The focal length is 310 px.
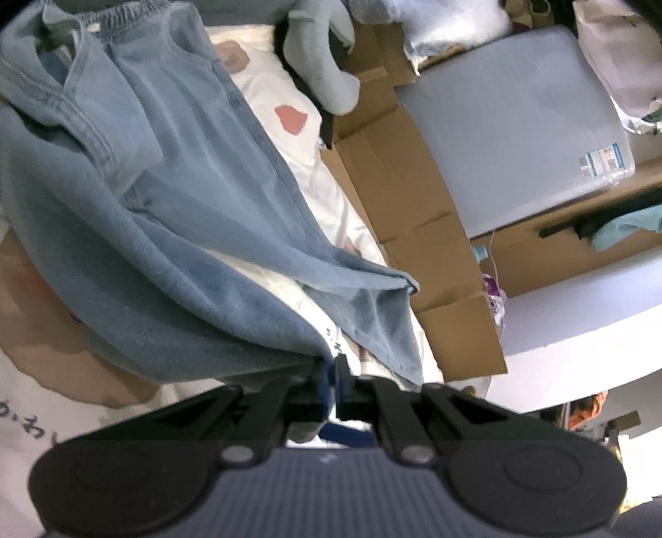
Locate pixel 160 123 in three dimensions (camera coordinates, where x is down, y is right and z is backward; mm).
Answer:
(-204, -204, -286)

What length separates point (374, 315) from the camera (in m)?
0.57

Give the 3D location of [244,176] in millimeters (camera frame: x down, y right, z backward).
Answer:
(-166, -122, -402)

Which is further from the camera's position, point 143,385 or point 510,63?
point 510,63

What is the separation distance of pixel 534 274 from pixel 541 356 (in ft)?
1.10

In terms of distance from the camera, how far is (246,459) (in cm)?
5.8

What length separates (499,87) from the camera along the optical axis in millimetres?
537

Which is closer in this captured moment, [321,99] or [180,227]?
[180,227]

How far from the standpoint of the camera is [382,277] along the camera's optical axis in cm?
53.3

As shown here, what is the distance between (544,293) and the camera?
2.803ft

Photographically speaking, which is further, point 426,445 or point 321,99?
point 321,99

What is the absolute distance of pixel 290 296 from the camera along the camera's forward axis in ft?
1.44

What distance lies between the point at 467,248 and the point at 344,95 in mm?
464

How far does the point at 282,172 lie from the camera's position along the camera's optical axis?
45.6 centimetres

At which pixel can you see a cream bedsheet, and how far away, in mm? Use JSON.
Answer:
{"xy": [298, 136], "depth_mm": 512}

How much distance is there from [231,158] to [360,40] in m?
0.52

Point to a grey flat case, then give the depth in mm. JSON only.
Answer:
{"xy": [508, 136], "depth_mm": 588}

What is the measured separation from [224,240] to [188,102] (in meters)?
0.21

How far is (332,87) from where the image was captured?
1.707ft
